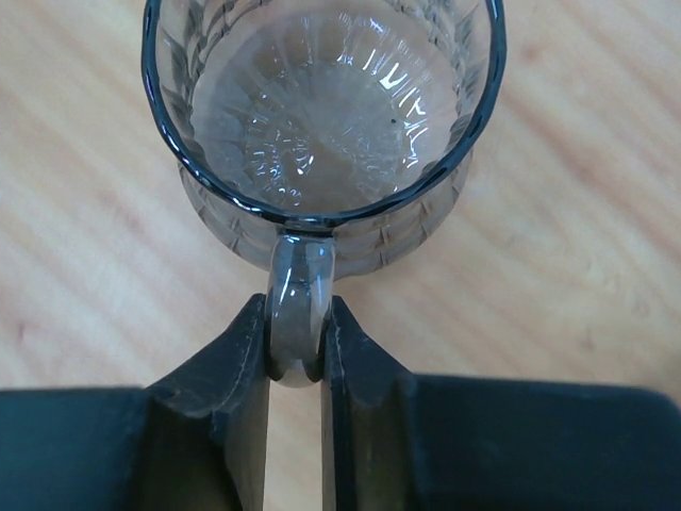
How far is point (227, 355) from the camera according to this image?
0.092 meters

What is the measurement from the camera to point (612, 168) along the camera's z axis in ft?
0.655

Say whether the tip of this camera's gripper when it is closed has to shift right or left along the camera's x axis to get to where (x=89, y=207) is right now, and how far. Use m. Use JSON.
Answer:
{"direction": "left", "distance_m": 0.085}

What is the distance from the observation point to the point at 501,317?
0.200 meters

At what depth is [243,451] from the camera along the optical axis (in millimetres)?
66

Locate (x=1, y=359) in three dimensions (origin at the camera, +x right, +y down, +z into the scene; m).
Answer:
(-0.147, 0.045, 0.183)

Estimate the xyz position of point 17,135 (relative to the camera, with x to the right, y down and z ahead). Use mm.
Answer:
(-136, -51, 178)

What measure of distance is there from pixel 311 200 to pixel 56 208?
0.122 m

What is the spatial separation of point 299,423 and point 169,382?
129 mm

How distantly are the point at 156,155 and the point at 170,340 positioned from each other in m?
0.078

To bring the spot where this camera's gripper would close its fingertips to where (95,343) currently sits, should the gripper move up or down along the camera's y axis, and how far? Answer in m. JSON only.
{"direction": "down", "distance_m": 0.021}

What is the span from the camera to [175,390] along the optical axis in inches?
2.85

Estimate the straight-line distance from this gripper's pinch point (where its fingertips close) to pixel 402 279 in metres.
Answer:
0.067

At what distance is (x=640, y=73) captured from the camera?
198 millimetres

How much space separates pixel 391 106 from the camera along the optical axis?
0.135 meters

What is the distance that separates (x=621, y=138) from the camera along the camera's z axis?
19.9 centimetres

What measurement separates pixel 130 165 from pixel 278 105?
86mm

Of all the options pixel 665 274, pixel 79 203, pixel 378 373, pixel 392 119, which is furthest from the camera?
pixel 665 274

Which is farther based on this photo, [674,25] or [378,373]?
[674,25]

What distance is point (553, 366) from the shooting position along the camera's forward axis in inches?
8.00

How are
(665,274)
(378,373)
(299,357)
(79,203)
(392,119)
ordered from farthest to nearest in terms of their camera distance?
(665,274) > (79,203) > (392,119) > (299,357) > (378,373)

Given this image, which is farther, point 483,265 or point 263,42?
point 483,265

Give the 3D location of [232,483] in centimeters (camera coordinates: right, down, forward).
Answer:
(-1.5, 3.1, 6.2)

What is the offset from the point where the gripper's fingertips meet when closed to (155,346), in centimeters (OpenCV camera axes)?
(-5.8, 2.2, 4.1)

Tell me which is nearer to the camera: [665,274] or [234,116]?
[234,116]

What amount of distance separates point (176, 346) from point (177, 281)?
0.028 m

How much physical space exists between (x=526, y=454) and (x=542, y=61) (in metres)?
0.199
